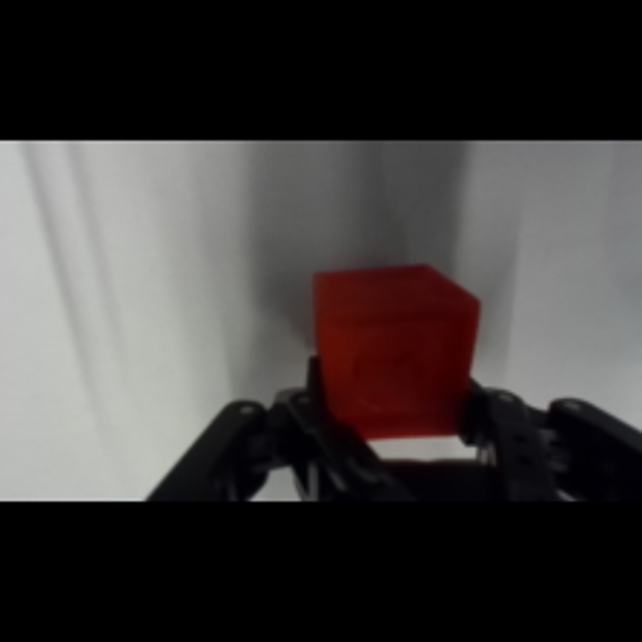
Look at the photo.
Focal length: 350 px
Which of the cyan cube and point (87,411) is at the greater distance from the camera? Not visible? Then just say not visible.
not visible
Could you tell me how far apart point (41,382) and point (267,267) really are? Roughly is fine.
About 14 centimetres
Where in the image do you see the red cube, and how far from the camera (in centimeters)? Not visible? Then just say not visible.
(391,348), 12 centimetres
